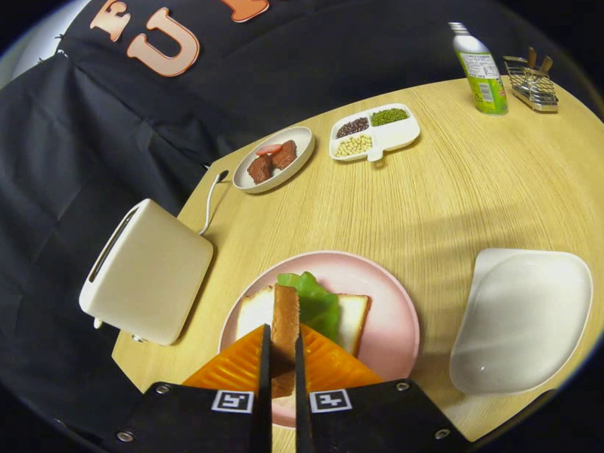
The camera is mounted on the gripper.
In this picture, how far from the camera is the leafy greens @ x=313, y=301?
about 20 cm

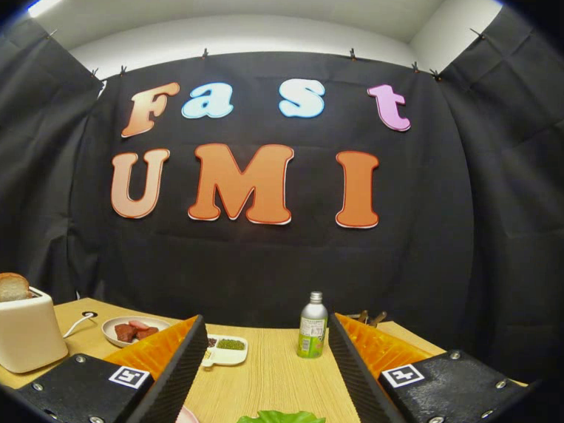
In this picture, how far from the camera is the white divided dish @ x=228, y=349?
about 47 cm

